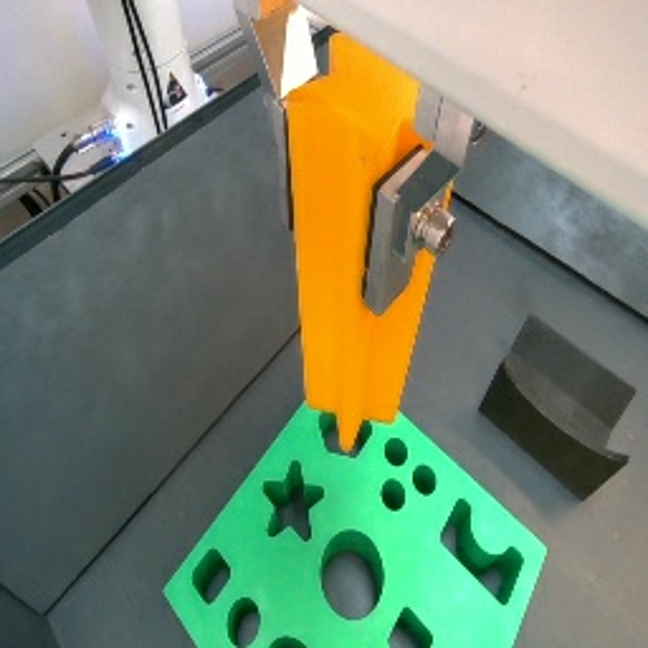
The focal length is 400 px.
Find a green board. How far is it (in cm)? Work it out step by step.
Pixel: (482, 598)
Endpoints: (208, 526), (525, 526)
Span in the image = 525 - 208 = 317 px
True span: about 27.6 cm
Depth = focal length * true span / span in the image = 400 * 27.6 / 317 = 34.8 cm
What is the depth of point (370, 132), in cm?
12.5
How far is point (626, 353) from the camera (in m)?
0.481
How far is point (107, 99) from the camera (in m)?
0.590
